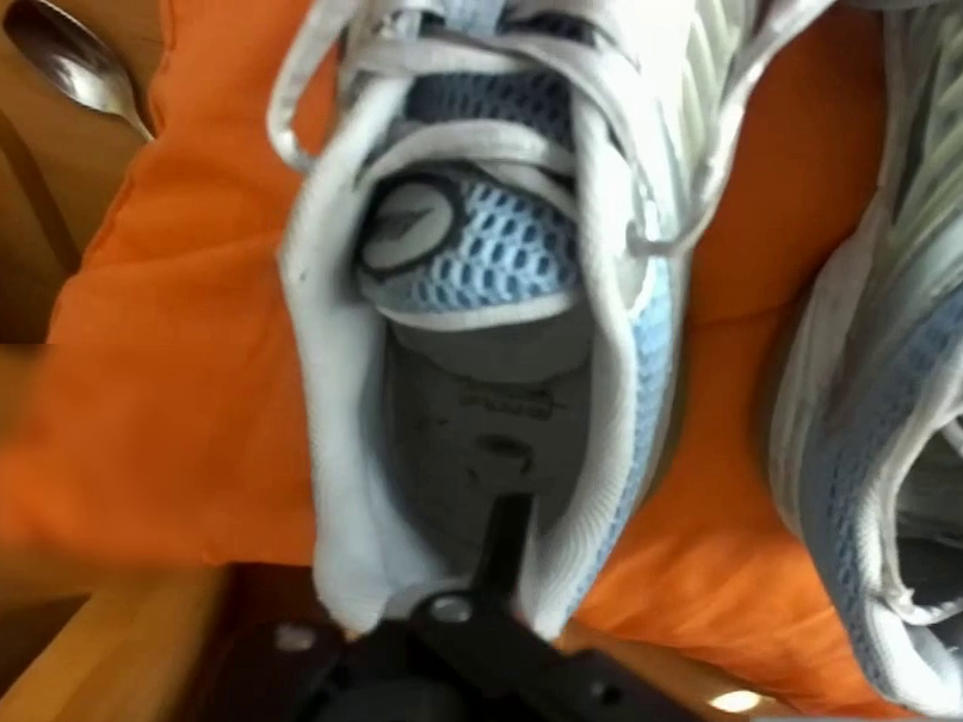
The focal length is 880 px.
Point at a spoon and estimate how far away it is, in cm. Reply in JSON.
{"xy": [79, 63], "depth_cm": 43.6}
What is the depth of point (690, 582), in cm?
29.6
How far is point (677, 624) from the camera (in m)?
0.315
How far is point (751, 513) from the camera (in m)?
0.278
